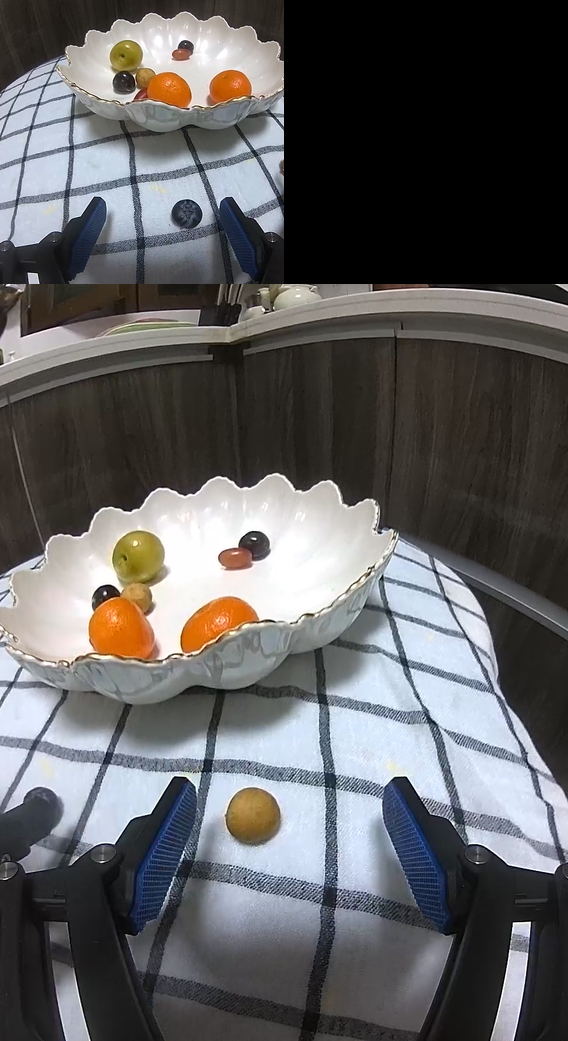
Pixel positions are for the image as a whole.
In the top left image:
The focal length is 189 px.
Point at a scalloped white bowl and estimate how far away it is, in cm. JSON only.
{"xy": [226, 123], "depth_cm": 14.5}
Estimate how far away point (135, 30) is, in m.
0.277
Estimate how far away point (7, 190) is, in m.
0.145
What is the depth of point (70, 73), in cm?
17.6
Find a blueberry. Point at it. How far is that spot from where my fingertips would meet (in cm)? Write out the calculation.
Where the fingertips would meet: at (161, 199), depth ≈ 13.1 cm
Blueberry: at (187, 214), depth ≈ 12.4 cm
Forward = object depth - fingertip depth = 12.4 - 13.1 = -0.7 cm
Right of the fingertips ≈ 1.7 cm
Down from the fingertips ≈ 0.9 cm
Distance = sqrt(forward^2 + right^2 + down^2) = sqrt((-0.7)^2 + 1.7^2 + 0.9^2) = 2.0 cm
